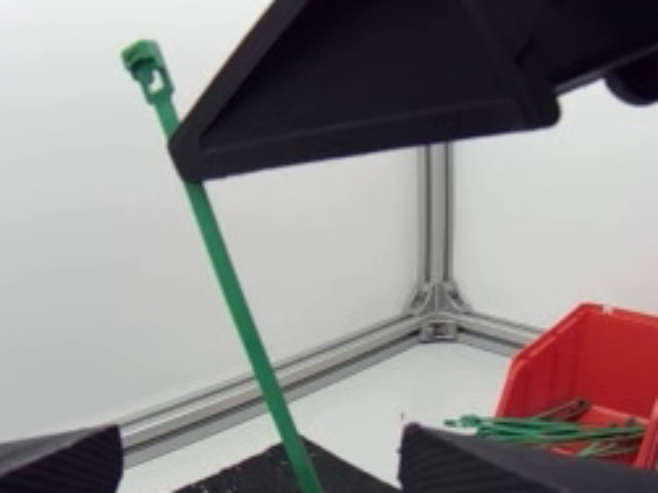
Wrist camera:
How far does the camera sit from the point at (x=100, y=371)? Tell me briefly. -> That's 568 mm.
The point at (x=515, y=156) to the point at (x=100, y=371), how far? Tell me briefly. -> The distance is about 594 mm.
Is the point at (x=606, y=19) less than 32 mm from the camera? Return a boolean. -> False
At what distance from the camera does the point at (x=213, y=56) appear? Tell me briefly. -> 619 mm or so.
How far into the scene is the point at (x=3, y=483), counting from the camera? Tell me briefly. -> Around 64 mm.
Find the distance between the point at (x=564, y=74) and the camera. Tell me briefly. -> The point at (x=564, y=74) sits about 72 mm away.
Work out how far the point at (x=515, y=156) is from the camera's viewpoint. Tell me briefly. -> Close to 787 mm.
